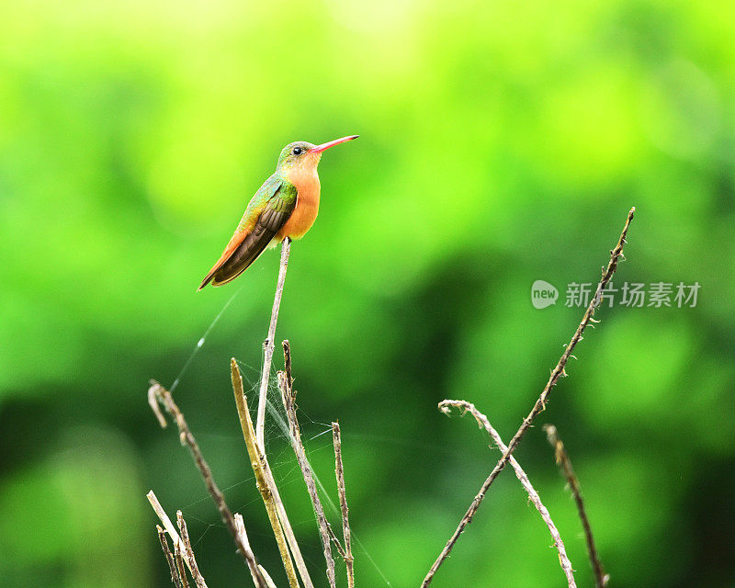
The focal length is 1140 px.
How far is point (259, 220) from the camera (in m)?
0.490
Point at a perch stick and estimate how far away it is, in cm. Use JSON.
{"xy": [270, 345], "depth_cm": 50.5}
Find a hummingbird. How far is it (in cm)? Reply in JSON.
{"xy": [275, 210], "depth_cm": 49.0}
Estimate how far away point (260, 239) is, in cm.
48.7
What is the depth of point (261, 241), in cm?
48.7
